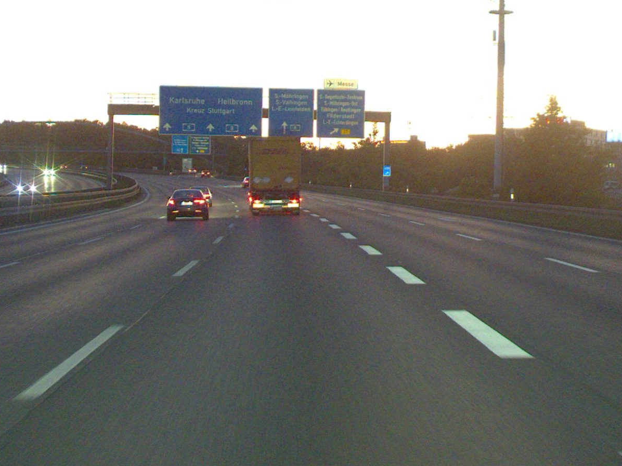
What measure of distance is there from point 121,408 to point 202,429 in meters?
1.10

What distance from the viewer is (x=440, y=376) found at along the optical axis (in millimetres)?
13916

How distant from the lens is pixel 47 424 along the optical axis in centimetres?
1106

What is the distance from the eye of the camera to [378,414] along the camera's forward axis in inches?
461

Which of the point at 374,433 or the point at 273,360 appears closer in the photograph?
the point at 374,433

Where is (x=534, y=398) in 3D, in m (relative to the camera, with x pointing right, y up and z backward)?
(1.57, -1.16, -12.51)

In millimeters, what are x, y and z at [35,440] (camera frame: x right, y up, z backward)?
(-1620, -1215, -10497)

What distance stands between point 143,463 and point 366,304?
41.3ft

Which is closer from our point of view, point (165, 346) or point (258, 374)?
point (258, 374)

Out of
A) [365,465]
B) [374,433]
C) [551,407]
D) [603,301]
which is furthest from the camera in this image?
[603,301]

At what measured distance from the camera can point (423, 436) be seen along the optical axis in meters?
10.7

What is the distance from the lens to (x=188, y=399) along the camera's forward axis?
1248cm

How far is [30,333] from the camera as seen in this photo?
59.2 feet

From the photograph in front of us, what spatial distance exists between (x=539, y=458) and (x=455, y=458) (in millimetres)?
463

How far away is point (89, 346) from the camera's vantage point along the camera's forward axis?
1658 cm

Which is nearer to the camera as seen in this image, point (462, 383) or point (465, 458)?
point (465, 458)

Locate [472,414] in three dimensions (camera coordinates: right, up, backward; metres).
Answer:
(1.07, -1.19, -11.77)

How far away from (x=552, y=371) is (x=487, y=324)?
4471 mm

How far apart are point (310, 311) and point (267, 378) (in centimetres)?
689

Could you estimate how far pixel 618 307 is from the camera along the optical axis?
21.5 meters

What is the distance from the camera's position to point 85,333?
17.9 meters

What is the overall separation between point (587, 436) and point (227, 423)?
89.3 inches

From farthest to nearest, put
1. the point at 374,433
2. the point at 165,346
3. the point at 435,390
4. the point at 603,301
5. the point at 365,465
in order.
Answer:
the point at 603,301 > the point at 165,346 > the point at 435,390 > the point at 374,433 > the point at 365,465
